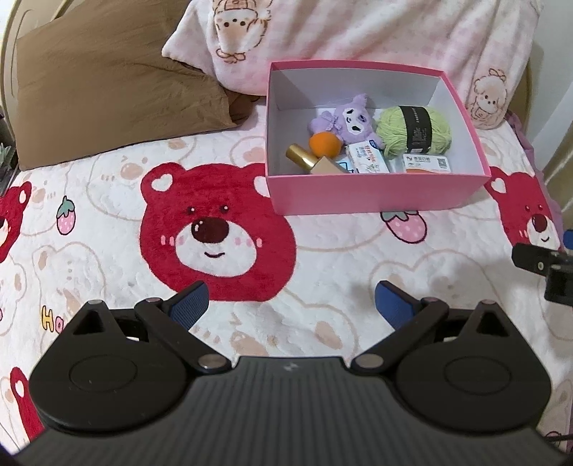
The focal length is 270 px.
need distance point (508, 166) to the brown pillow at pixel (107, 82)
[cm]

77.5 centimeters

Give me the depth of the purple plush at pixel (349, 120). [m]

0.385 meters

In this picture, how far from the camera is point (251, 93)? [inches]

16.2 inches

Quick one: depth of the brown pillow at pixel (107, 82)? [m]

0.348 meters

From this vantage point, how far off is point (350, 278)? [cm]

33.1 centimeters

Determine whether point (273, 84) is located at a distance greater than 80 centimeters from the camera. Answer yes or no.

No

